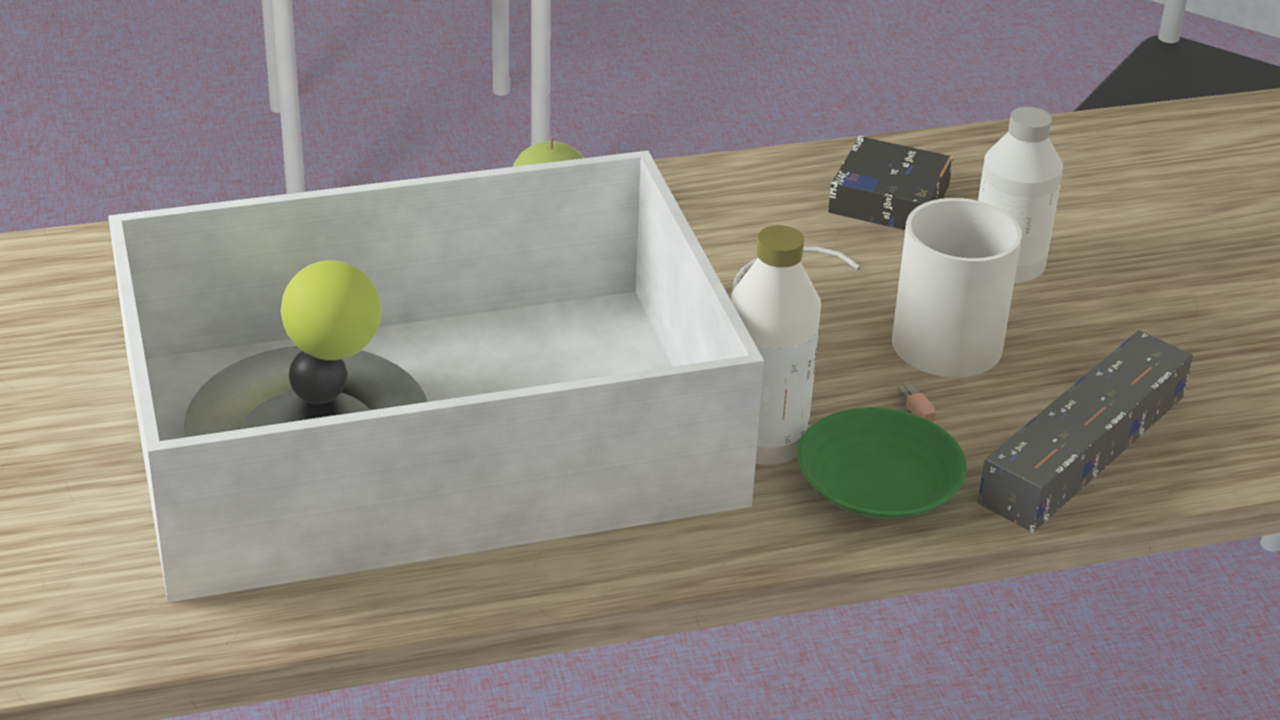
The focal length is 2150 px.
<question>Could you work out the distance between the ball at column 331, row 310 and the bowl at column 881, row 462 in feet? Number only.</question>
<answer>1.3</answer>
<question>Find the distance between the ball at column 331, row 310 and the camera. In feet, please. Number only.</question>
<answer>4.6</answer>
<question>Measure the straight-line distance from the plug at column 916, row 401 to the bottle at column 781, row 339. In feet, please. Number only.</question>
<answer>0.5</answer>
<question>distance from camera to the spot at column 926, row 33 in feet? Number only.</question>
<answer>12.9</answer>
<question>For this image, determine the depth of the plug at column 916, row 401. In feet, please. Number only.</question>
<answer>4.9</answer>
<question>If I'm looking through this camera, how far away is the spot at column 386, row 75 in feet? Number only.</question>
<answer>12.3</answer>
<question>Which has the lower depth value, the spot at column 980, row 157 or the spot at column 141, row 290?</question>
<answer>spot at column 141, row 290</answer>
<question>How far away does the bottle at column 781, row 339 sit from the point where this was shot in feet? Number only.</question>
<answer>4.6</answer>
